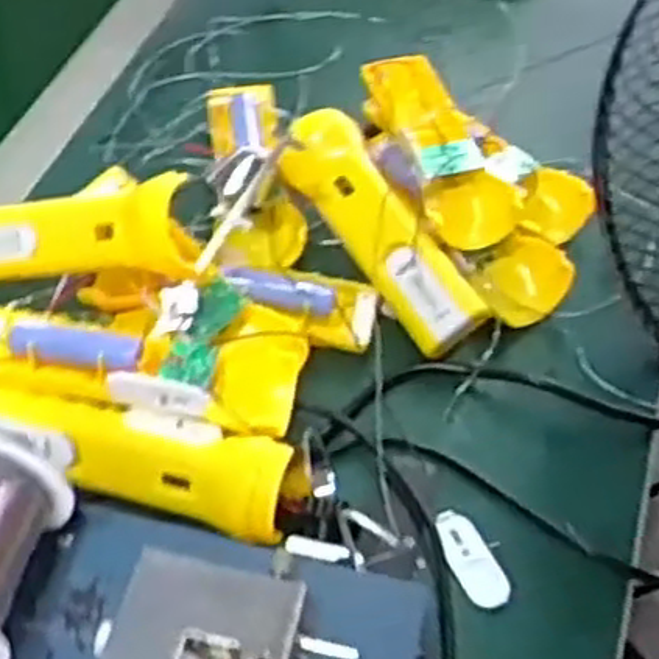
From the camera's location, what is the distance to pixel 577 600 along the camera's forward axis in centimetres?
50.7

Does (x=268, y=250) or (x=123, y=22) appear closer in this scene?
(x=268, y=250)

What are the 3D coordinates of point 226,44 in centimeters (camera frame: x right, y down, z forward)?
(-7.5, -20.7, 76.0)

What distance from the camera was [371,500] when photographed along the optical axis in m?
0.536

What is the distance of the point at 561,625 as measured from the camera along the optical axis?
50.0 centimetres

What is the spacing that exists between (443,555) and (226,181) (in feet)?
0.788

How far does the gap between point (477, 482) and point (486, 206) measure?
155 mm

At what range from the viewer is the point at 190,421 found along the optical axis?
507mm

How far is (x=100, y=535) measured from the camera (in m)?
0.438

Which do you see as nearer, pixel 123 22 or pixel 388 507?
pixel 388 507

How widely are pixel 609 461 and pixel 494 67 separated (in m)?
0.311

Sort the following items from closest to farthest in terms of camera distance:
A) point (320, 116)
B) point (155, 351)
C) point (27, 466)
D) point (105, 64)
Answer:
1. point (27, 466)
2. point (155, 351)
3. point (320, 116)
4. point (105, 64)

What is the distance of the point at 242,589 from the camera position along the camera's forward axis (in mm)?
403

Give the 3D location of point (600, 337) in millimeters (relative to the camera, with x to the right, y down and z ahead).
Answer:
(142, 4, 573)

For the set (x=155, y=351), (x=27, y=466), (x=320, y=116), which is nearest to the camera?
(x=27, y=466)

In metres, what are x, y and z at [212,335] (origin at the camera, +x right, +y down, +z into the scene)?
(-0.061, 0.003, 0.547)

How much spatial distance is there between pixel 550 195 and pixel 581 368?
124 millimetres

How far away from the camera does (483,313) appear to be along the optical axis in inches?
21.99

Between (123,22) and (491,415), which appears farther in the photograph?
(123,22)

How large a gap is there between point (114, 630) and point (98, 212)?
0.235 metres

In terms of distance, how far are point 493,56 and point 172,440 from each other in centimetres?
38.1

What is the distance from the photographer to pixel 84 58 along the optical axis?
75.2 centimetres

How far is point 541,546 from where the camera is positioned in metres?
0.514
